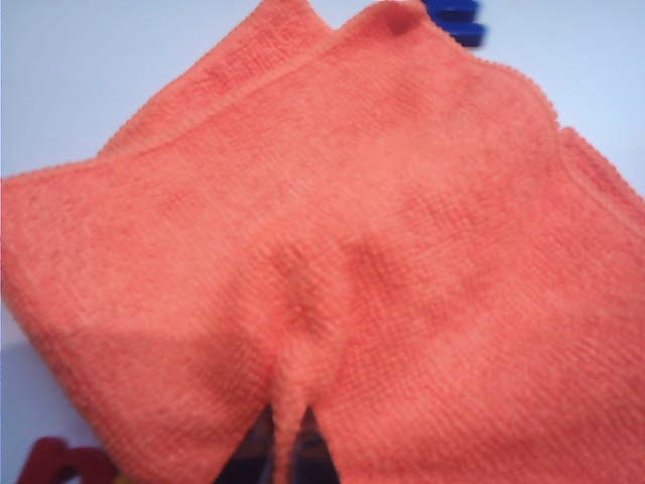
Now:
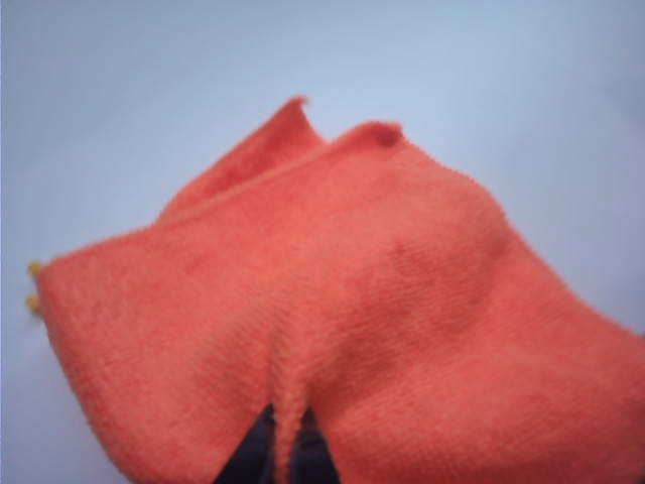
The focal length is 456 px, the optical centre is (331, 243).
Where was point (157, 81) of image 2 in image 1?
out of view
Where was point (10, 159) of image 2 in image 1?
out of view
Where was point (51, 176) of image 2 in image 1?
out of view
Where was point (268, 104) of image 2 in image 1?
out of view
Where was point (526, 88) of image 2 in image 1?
out of view
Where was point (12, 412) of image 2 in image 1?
out of view
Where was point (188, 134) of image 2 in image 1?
out of view
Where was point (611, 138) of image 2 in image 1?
out of view
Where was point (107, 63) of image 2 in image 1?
out of view
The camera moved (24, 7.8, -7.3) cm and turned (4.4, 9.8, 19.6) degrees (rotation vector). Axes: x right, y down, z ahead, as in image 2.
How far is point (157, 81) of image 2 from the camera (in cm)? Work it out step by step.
Same point in image 1: out of view, so can't triangulate
Depth by eye ~ 22.4 cm
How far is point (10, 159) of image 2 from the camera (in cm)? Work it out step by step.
Same point in image 1: out of view, so can't triangulate
Depth by eye ~ 19.7 cm
